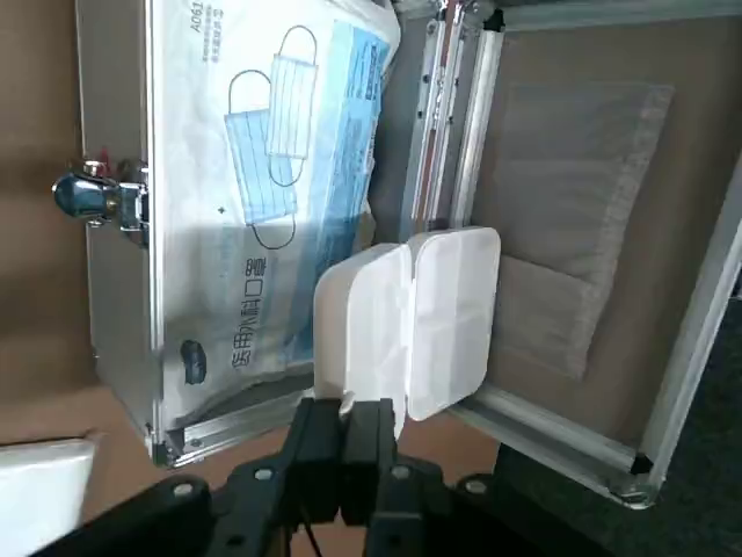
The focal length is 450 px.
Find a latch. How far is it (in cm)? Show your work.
Pixel: (91, 196)
Edges: (57, 204), (147, 204)
Size in pixels = 147 − 57 = 90 px
Real size ≈ 3.6 cm
Distance from the camera = focal length × real size ÷ size in pixels = 450 × 3.6 ÷ 90 = 18.0 cm
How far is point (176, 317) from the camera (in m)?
0.23
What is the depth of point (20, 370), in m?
0.26
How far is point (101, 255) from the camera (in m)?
0.23
